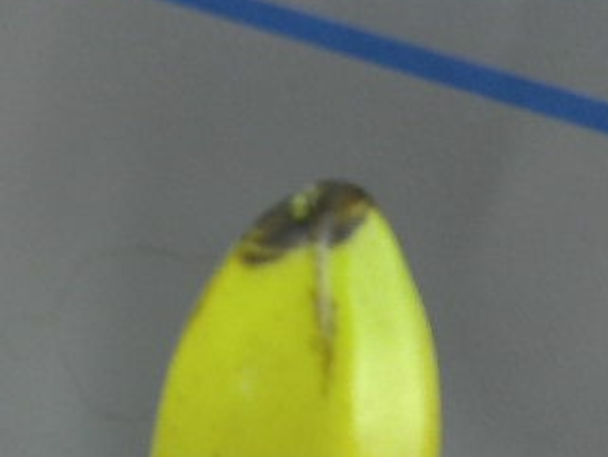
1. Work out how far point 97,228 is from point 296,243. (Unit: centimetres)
It comes to 22.7cm.
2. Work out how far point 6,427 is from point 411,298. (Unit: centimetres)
It comes to 26.1cm.
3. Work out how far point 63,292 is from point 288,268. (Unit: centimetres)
It comes to 23.5cm.
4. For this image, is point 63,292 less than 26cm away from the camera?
No
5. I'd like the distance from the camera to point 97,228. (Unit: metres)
Point 97,228 sits about 0.333m away.
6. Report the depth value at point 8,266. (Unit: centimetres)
I'd estimate 33.5cm.
